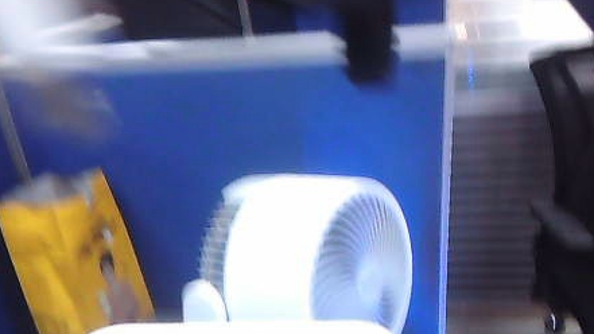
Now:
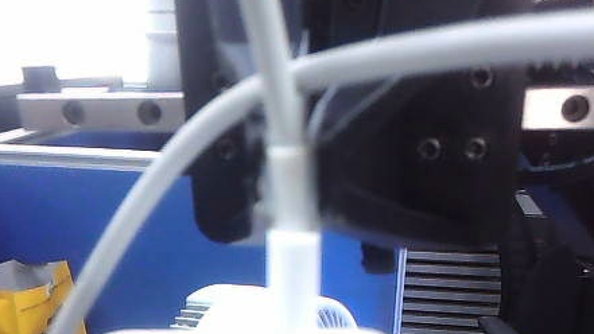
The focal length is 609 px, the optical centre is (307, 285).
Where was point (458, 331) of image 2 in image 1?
[510, 220]
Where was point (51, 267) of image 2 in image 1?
[87, 174]
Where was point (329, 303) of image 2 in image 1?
[374, 190]
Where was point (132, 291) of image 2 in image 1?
[170, 196]
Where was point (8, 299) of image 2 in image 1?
[49, 211]
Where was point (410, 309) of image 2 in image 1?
[458, 199]
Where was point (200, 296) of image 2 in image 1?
[233, 190]
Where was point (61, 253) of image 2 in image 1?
[95, 163]
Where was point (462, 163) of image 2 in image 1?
moved
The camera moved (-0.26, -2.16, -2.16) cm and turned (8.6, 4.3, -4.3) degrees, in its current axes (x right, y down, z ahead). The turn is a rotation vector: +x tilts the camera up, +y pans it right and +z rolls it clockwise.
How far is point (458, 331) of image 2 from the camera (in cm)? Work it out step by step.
Same point in image 1: (510, 220)
Lens distortion: small
Without the rotation = (510, 220) rotated by (-8.6, -4.3, 4.3) degrees = (461, 325)
Parallax in y = 325 - 331 = -6 px, too small to triangulate
Estimated depth ≈ 239.7 cm
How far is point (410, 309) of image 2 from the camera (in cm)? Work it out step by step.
Same point in image 1: (458, 199)
Lens distortion: small
Without the rotation = (458, 199) rotated by (-8.6, -4.3, 4.3) degrees = (412, 301)
Parallax in y = 301 - 309 = -8 px, too small to triangulate
Estimated depth ≈ 238.7 cm
